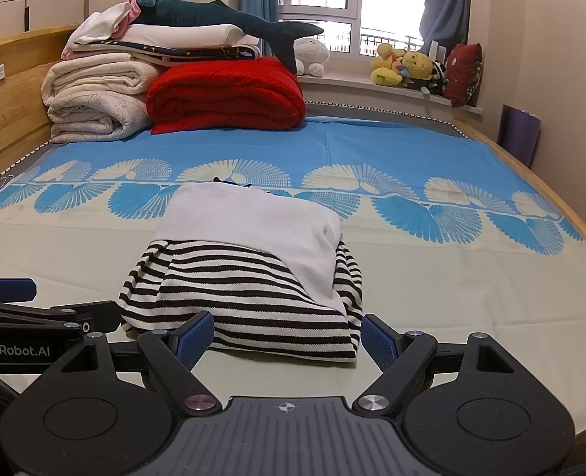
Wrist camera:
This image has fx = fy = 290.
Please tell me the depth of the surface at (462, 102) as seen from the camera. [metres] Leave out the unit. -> 1.260
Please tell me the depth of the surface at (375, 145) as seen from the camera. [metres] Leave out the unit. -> 0.908
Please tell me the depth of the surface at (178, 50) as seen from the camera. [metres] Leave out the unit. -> 0.892
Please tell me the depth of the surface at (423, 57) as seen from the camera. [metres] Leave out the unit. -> 1.253
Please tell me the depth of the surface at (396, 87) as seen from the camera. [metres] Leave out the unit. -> 1.322
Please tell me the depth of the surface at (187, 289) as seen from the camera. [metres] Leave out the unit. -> 0.296
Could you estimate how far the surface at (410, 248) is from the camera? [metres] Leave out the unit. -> 0.475
